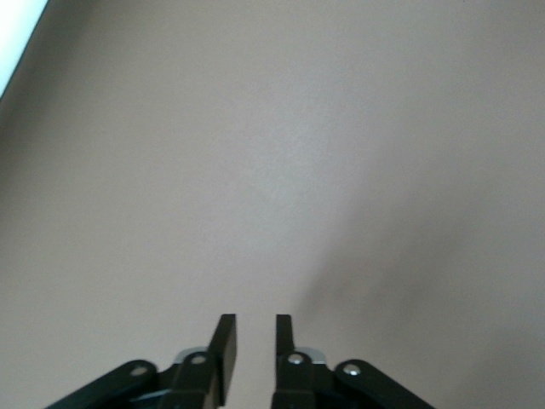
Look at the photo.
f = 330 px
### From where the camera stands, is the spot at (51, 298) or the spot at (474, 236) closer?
The spot at (474, 236).

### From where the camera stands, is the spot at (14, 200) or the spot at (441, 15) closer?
The spot at (441, 15).

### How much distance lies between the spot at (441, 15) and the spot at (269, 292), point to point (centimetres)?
29.8 centimetres.

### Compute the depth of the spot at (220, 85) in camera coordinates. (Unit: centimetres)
31.8 centimetres.

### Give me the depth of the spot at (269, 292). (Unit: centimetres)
31.6 centimetres.

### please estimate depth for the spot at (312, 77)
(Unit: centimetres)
30.8 centimetres.

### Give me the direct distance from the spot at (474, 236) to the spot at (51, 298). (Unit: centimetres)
42.1 centimetres.

